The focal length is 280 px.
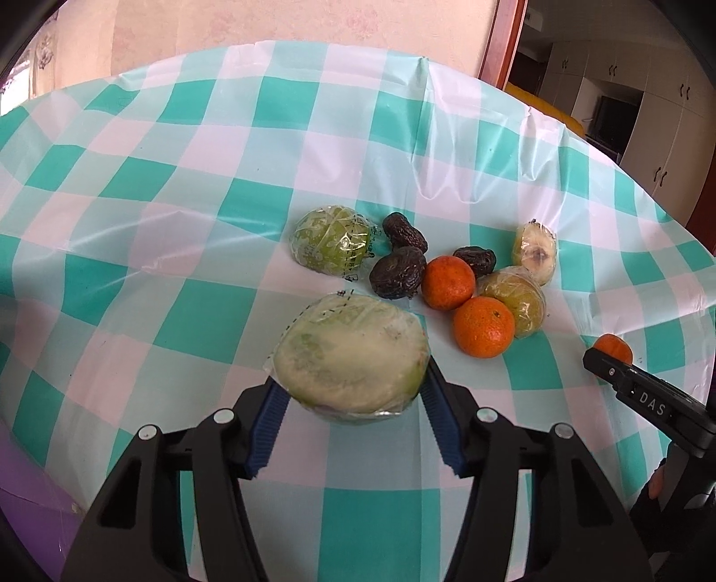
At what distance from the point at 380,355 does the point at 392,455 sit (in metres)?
0.06

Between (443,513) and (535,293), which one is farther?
(535,293)

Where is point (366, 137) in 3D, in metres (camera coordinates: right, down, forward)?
(0.009, -0.143, 0.224)

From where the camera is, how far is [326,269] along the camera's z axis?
193 mm

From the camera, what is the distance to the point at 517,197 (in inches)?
9.60

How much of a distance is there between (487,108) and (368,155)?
14.1 centimetres

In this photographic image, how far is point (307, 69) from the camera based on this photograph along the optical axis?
0.650ft

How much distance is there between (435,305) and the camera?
181 mm

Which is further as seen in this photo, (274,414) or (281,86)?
(281,86)

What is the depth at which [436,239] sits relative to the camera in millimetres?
244

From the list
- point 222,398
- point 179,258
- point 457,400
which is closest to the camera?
point 457,400

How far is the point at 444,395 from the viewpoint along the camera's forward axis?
85 mm

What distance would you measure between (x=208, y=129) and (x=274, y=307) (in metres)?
0.20

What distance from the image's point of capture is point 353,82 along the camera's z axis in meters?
0.21

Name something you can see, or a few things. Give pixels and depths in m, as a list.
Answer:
- wrapped green fruit (331, 245): 0.185 m
- table (215, 314): 0.158 m

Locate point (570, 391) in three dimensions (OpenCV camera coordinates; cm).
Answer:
(16.6, 7.5, 15.6)

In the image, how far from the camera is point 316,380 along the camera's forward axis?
0.297 ft

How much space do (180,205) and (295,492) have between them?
20.5cm
